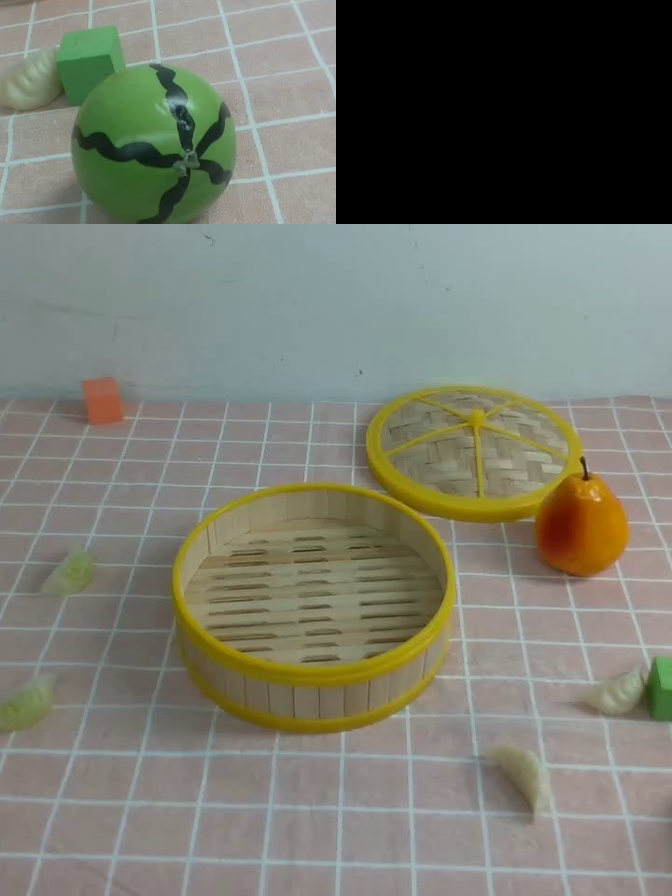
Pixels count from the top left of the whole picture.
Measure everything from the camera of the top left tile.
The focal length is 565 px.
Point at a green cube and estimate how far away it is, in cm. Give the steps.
Pixel: (89, 69)
Edge pixels: (58, 71), (123, 57)
Apparent size = sqrt((123 - 58)**2 + (71 - 57)**2) = 66 px
Actual size ~ 4.2 cm
Depth = focal length * actual size / apparent size = 565 * 4.2 / 66 = 36.0 cm
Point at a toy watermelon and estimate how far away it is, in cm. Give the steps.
Pixel: (154, 146)
Edge pixels: (70, 145), (236, 145)
Apparent size = 236 - 70 = 166 px
Actual size ~ 7.4 cm
Depth = focal length * actual size / apparent size = 565 * 7.4 / 166 = 25.2 cm
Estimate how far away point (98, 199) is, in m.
0.260
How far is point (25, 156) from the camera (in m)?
0.348
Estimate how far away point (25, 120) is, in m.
0.373
